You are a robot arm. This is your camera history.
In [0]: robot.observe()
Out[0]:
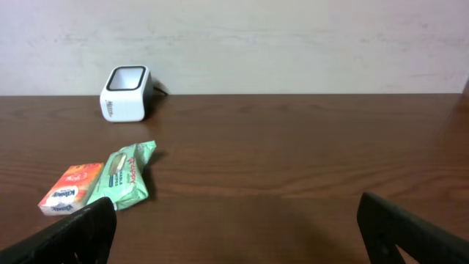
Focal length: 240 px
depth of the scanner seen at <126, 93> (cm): 46.6
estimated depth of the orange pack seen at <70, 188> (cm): 29.2
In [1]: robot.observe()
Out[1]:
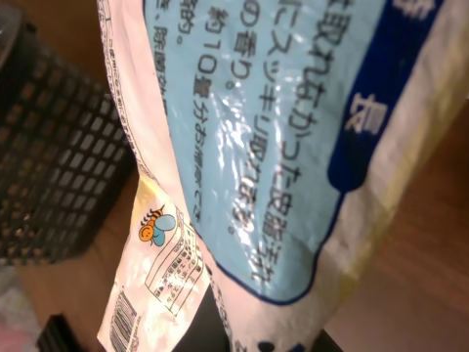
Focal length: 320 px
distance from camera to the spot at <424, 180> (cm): 33.2
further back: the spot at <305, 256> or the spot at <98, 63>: spot at <98, 63>
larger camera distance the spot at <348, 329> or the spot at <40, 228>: spot at <40, 228>
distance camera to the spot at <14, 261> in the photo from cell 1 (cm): 55.7
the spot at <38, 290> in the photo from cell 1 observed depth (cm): 71.5
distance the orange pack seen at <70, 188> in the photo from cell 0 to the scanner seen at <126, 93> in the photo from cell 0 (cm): 22.7
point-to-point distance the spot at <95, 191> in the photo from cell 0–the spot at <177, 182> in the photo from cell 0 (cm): 10.2
